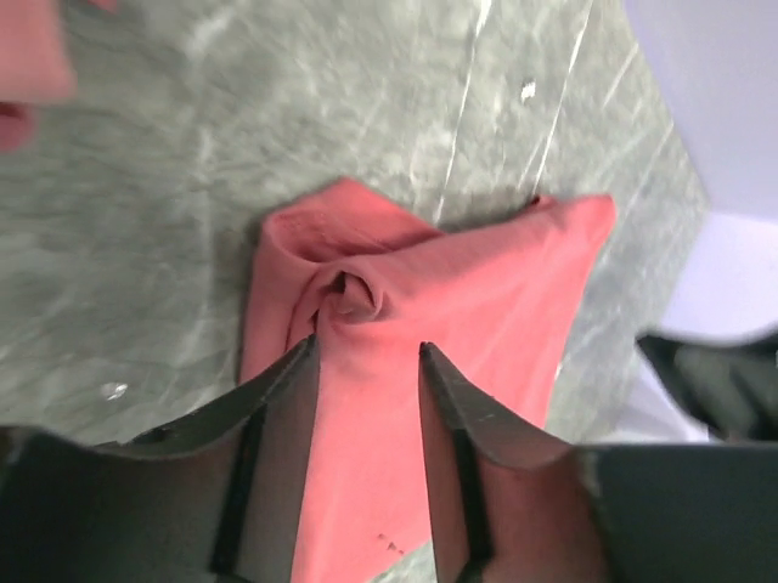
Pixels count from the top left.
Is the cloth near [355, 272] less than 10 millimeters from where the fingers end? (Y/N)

N

